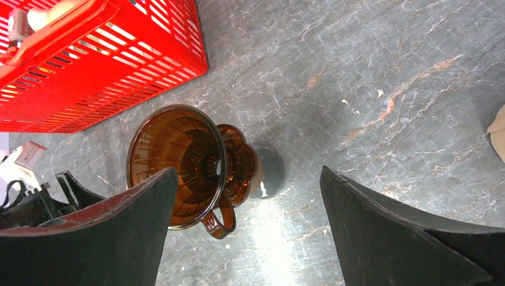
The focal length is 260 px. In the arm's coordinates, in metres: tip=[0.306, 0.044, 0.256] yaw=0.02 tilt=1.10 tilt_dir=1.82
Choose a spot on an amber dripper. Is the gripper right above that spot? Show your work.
Amber dripper: at (179, 141)
Spot straight below the gripper: (318, 180)
Gap right in the picture ≈ -0.105 m
Gap up in the picture ≈ 0.037 m
Picture right, in the arm's axes = (cos(yaw), sin(yaw)) = (cos(0.02), sin(0.02)) = (1.000, 0.020)
Picture up, in the arm's axes = (-sin(yaw), cos(yaw)) = (-0.020, 1.000)
Move = gap right × picture right + gap up × picture up = -0.105 × (1.000, 0.020) + 0.037 × (-0.020, 1.000) = (-0.106, 0.035) m
New position = tip + move = (0.306, 0.044) + (-0.106, 0.035) = (0.200, 0.079) m
Length of the move = √((-0.106)² + 0.035²) = 0.112 m
Lined up (within 0.02 m)? 0.112 ≥ 0.02, so no
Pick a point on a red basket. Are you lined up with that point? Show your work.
Red basket: at (118, 50)
Spot straight below the gripper: (318, 180)
Gap right in the picture ≈ -0.212 m
Gap up in the picture ≈ 0.162 m
Picture right, in the arm's axes = (cos(yaw), sin(yaw)) = (cos(0.02), sin(0.02)) = (1.000, 0.020)
Picture up, in the arm's axes = (-sin(yaw), cos(yaw)) = (-0.020, 1.000)
Move = gap right × picture right + gap up × picture up = -0.212 × (1.000, 0.020) + 0.162 × (-0.020, 1.000) = (-0.215, 0.158) m
New position = tip + move = (0.306, 0.044) + (-0.215, 0.158) = (0.091, 0.202) m
Length of the move = √((-0.215)² + 0.158²) = 0.267 m
Lined up (within 0.02 m)? 0.267 ≥ 0.02, so no
